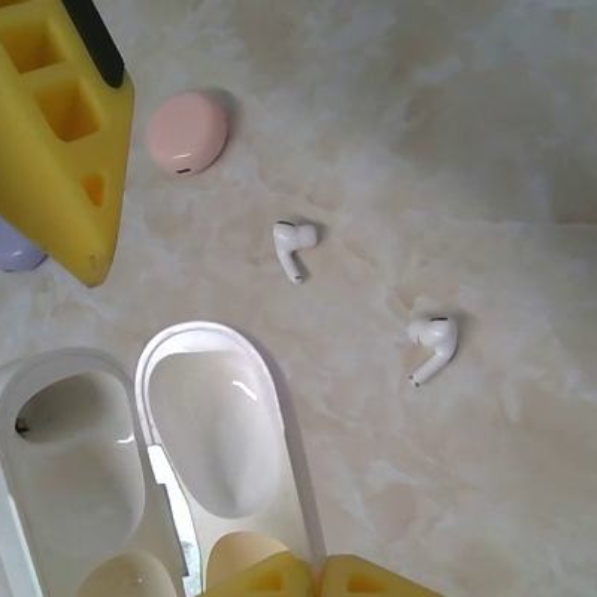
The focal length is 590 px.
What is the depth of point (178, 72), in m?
0.365
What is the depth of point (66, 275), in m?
0.358
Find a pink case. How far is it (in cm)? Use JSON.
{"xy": [188, 126], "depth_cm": 32.7}
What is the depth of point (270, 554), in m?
0.086
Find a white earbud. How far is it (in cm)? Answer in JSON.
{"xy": [438, 335], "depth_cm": 25.5}
